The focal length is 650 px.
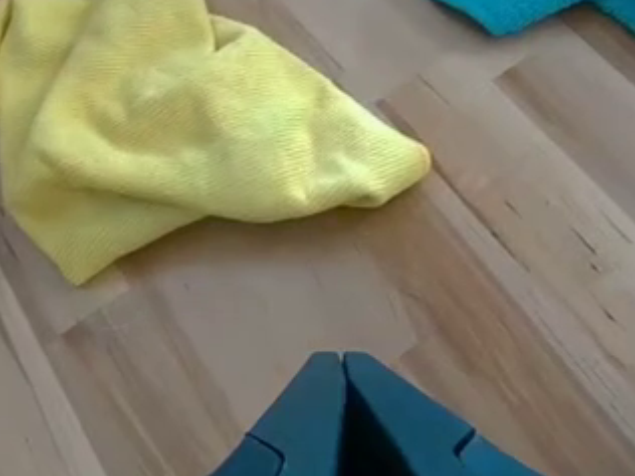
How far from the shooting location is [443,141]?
282 millimetres

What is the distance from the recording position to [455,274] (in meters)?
0.259

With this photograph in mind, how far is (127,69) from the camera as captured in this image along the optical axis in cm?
28.0

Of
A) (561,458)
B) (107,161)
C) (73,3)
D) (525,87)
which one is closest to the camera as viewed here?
(561,458)

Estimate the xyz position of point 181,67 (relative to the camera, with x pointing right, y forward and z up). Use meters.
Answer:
(-0.057, 0.275, 0.072)

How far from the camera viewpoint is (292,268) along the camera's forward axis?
266 millimetres

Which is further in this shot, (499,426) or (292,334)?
(292,334)

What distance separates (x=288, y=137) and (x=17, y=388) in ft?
0.493

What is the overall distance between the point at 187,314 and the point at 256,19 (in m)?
0.149

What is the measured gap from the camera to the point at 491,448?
0.072 metres

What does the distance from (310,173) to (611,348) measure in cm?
12.9

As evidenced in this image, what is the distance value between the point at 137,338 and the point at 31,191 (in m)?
0.075

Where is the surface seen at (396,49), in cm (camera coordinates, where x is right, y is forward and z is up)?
(3.6, 30.3, 8.6)

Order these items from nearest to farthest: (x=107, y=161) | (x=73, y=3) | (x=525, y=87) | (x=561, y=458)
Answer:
(x=561, y=458) → (x=107, y=161) → (x=525, y=87) → (x=73, y=3)

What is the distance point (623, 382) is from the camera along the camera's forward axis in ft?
0.777

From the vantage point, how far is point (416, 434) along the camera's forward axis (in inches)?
2.92

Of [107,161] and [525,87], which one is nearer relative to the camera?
[107,161]

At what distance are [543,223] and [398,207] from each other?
57 millimetres

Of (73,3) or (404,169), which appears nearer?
(404,169)

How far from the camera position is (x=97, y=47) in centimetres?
28.3

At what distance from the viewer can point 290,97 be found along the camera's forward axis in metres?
0.274

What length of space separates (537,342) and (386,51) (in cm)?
14.6

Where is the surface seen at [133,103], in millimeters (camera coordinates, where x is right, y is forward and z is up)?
(-76, 268, 55)
